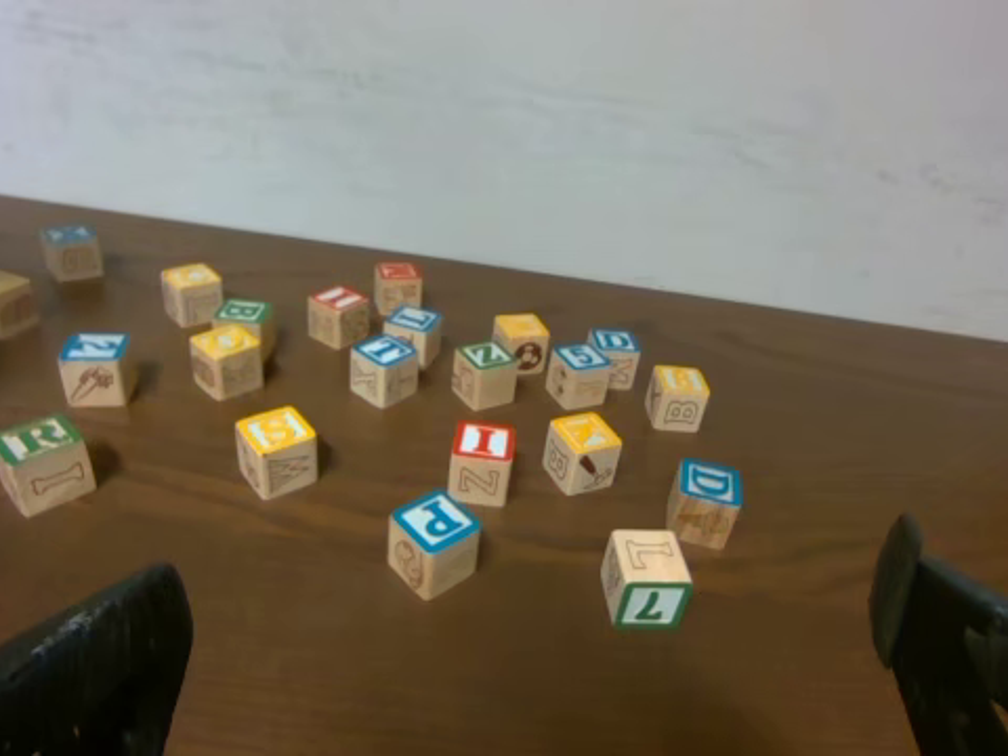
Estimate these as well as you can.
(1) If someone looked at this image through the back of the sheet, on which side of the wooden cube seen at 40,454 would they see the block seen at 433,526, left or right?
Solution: Left.
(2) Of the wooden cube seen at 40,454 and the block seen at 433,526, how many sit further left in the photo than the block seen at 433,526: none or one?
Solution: One.
